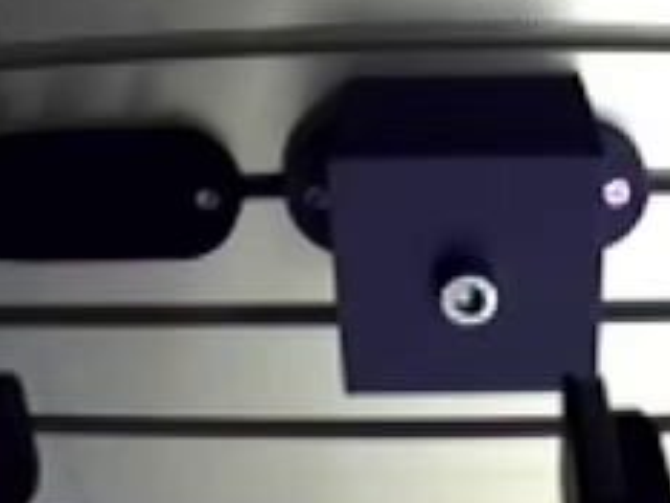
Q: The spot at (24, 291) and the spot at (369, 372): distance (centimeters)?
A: 15.4 centimeters
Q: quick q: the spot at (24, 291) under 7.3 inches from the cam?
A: no
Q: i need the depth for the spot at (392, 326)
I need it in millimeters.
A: 312 millimeters
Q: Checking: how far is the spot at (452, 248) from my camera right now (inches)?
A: 11.8 inches
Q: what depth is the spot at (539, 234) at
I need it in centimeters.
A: 29.5 centimeters
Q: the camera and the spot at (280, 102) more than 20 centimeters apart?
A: yes
